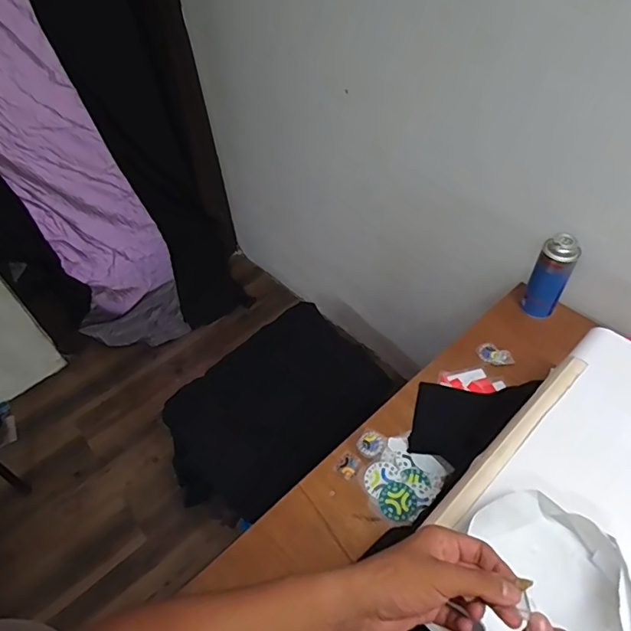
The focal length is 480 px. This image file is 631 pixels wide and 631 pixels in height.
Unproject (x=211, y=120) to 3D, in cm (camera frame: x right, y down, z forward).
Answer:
(-42.3, -79.5, 193.8)

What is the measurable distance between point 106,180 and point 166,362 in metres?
0.736

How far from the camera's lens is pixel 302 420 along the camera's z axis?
1121 mm

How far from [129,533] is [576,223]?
5.381 feet

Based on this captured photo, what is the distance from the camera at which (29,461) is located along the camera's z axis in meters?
1.663

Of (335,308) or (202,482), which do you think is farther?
(335,308)

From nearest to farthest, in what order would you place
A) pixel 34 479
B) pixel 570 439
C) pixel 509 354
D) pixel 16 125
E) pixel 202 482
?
pixel 570 439, pixel 509 354, pixel 202 482, pixel 16 125, pixel 34 479

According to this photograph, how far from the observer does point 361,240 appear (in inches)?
70.26

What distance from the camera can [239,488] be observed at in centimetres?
108.2

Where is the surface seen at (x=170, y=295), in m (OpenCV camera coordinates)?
(-0.647, -0.091, 2.120)

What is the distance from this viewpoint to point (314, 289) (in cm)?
220.1

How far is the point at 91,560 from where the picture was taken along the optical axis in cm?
145.4

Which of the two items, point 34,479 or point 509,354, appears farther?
point 34,479

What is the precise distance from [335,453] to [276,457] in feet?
1.081

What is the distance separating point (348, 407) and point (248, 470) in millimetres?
274

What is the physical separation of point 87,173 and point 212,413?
1079 millimetres

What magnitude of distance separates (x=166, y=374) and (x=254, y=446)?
90.9cm

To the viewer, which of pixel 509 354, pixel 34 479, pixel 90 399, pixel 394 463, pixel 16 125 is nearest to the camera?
pixel 394 463

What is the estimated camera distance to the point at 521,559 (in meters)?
0.534

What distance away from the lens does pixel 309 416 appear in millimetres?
1123

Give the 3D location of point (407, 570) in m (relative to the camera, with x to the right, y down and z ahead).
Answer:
(0.076, 0.211, 0.394)

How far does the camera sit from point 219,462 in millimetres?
1125

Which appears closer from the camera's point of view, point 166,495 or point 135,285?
point 166,495
